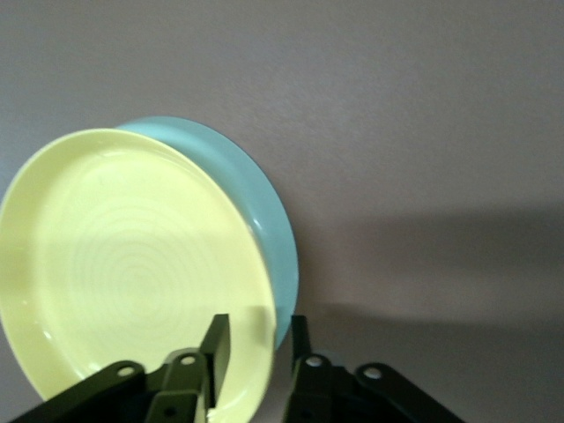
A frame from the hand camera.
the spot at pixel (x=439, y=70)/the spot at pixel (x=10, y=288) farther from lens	the spot at pixel (x=10, y=288)
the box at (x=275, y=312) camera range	not in frame
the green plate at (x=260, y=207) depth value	18.4 centimeters
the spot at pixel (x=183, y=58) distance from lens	19.9 centimeters
